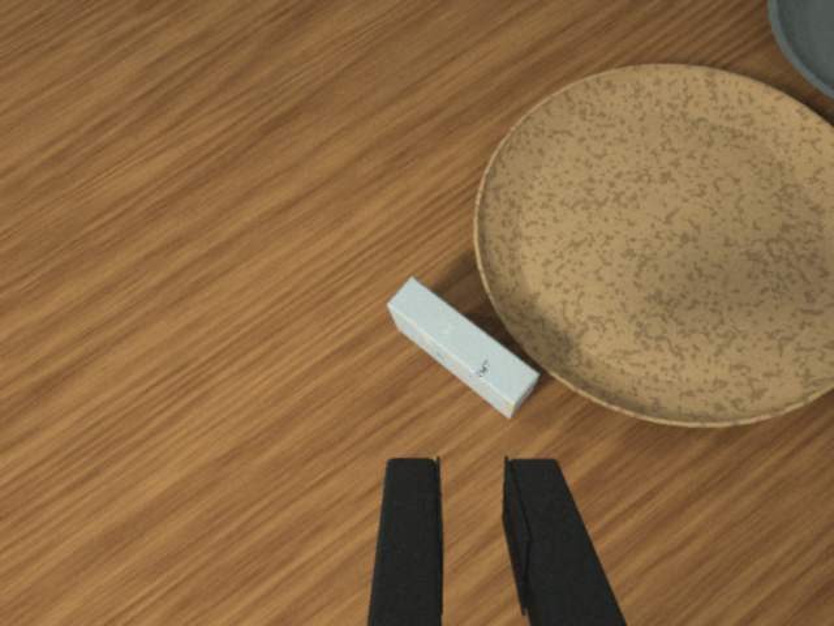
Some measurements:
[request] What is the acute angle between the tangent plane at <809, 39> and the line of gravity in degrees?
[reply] 90
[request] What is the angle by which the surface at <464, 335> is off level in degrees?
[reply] 0
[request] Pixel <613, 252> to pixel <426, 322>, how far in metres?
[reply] 0.098
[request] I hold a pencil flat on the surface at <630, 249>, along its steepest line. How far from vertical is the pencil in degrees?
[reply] 90
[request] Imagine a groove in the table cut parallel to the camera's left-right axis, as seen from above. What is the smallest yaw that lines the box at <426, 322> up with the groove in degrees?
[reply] 41
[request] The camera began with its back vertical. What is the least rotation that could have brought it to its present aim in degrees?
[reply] 70
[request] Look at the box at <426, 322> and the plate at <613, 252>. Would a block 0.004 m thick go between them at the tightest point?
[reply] Yes
